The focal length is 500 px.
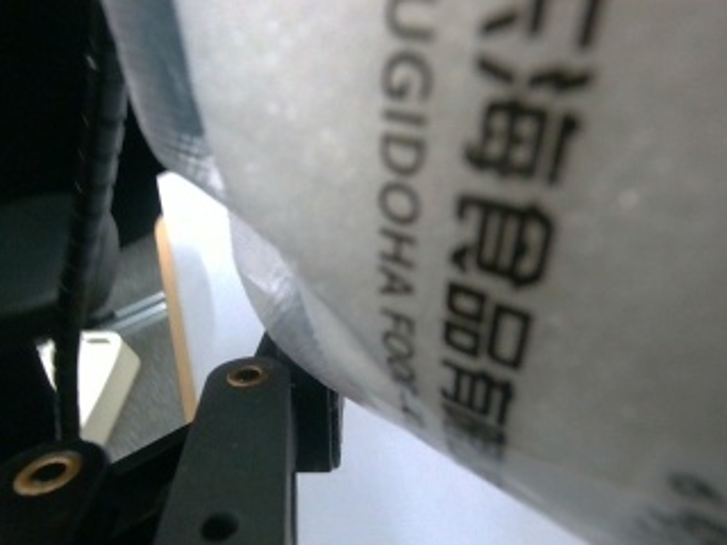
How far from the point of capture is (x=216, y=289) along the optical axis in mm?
279

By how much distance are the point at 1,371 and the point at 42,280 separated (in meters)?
0.047

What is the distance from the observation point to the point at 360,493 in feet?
0.620

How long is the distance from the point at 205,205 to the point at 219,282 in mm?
73

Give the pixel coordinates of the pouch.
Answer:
(530,228)

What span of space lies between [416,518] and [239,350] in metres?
0.119

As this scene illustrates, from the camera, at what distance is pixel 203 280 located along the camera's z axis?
288 mm

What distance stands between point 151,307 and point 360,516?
4.078ft

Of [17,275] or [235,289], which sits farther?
[235,289]

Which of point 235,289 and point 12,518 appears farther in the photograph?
point 235,289

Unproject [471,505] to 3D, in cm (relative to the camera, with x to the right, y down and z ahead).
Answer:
(3.9, 8.3, 17.6)

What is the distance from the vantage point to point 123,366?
1.125 m

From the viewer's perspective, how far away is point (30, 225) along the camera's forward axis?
0.756 ft

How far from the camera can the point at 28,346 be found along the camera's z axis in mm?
203

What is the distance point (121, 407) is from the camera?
1.108m

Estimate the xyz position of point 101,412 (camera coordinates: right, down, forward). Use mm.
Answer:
(-550, 293, 1043)

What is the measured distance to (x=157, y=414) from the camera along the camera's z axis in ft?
3.574
